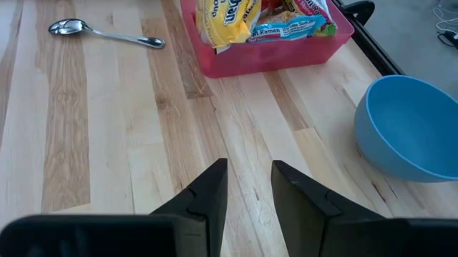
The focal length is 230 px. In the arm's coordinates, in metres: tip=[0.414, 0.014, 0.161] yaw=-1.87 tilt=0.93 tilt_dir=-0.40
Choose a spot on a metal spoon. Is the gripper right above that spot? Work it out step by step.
Metal spoon: at (69, 26)
Going straight down, the gripper lands at: (217, 230)
Gap right in the image ≈ -0.244 m
Gap up in the image ≈ 0.289 m
Image right, in the arm's axes = (cos(yaw), sin(yaw)) = (cos(-1.87), sin(-1.87)) = (-0.295, -0.956)
Image up, in the arm's axes = (-sin(yaw), cos(yaw)) = (0.956, -0.295)
Move = gap right × image right + gap up × image up = -0.244 × (-0.295, -0.956) + 0.289 × (0.956, -0.295) = (0.348, 0.148) m
New position = tip + move = (0.414, 0.014) + (0.348, 0.148) = (0.762, 0.162) m
Distance to move = √(0.348² + 0.148²) = 0.378 m
Lined up (within 0.02 m)? 0.378 ≥ 0.02, so no
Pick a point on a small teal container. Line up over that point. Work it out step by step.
Small teal container: at (406, 116)
Going straight down, the gripper lands at: (217, 230)
Gap right in the image ≈ 0.275 m
Gap up in the image ≈ 0.158 m
Image right, in the arm's axes = (cos(yaw), sin(yaw)) = (cos(-1.87), sin(-1.87)) = (-0.295, -0.956)
Image up, in the arm's axes = (-sin(yaw), cos(yaw)) = (0.956, -0.295)
Move = gap right × image right + gap up × image up = 0.275 × (-0.295, -0.956) + 0.158 × (0.956, -0.295) = (0.070, -0.310) m
New position = tip + move = (0.414, 0.014) + (0.070, -0.310) = (0.484, -0.296) m
Distance to move = √(0.070² + (-0.310)²) = 0.318 m
Already lined up (within 0.02 m)? 0.318 ≥ 0.02, so no
